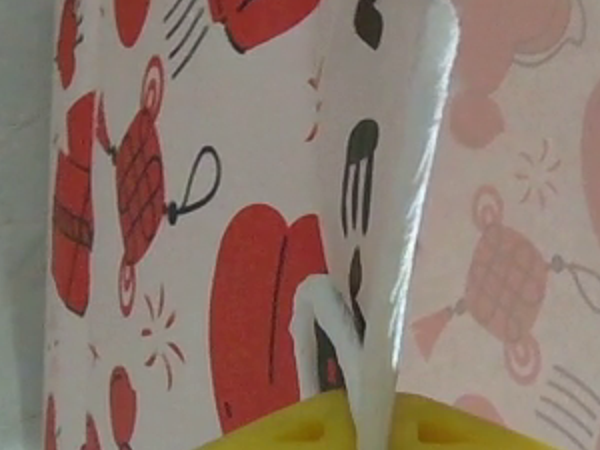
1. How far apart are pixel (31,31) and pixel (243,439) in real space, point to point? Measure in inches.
I get 11.0 inches.
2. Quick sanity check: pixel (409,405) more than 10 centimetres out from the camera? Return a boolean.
False
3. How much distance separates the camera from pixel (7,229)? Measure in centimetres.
31.8 centimetres from the camera.
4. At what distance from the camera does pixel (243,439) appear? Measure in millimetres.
Roughly 81 millimetres from the viewpoint.
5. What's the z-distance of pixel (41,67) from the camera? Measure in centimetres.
Close to 32.2 centimetres.
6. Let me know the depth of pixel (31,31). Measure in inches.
It's 12.6 inches away.
